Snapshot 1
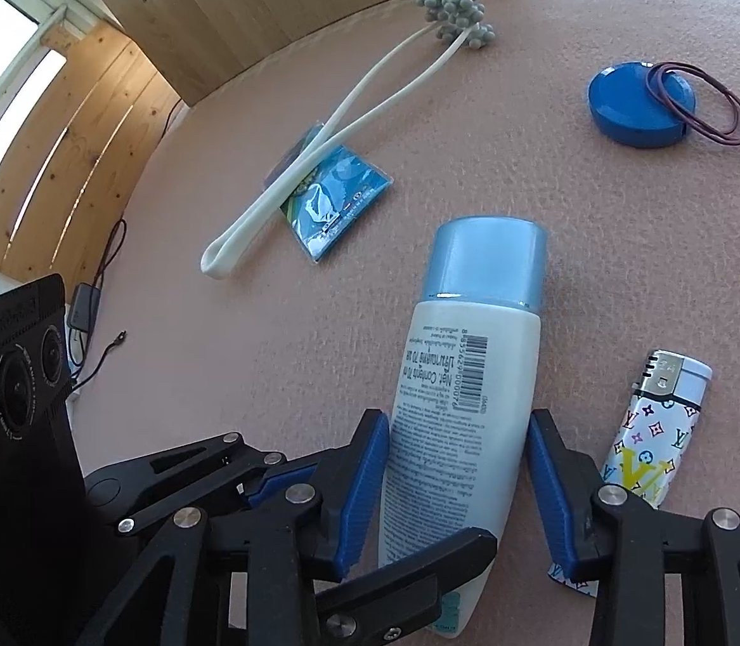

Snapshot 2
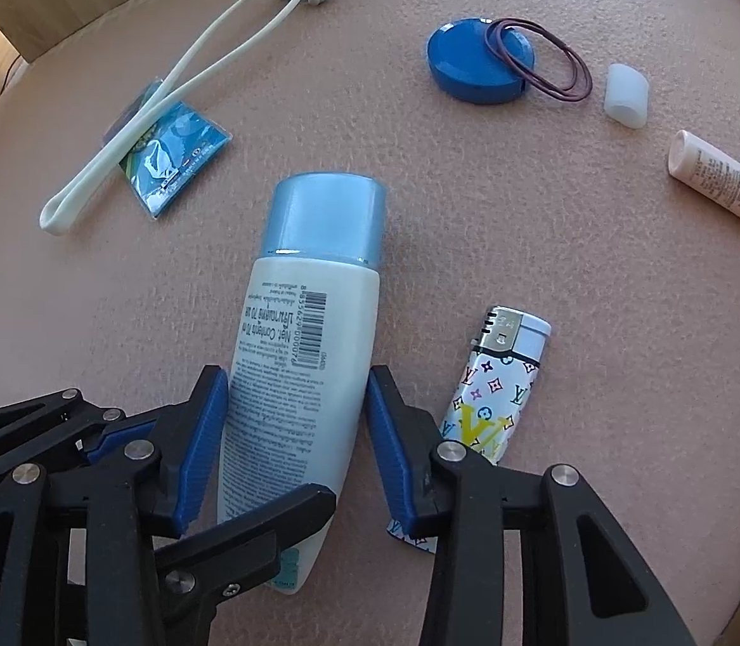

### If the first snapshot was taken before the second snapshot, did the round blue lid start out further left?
No.

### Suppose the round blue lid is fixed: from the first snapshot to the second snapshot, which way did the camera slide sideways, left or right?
Right.

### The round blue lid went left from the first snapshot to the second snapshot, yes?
Yes.

